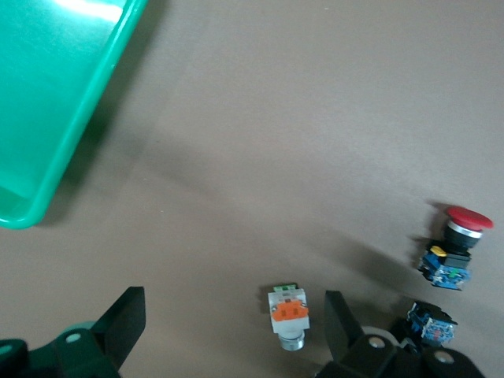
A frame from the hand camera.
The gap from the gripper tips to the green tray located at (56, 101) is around 23.2 centimeters.
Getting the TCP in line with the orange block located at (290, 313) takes 4.5 centimeters to the right and 6.8 centimeters down.
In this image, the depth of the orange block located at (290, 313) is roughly 29.9 centimeters.
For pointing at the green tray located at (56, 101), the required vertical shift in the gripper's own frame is up.
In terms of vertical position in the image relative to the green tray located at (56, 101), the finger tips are further down.
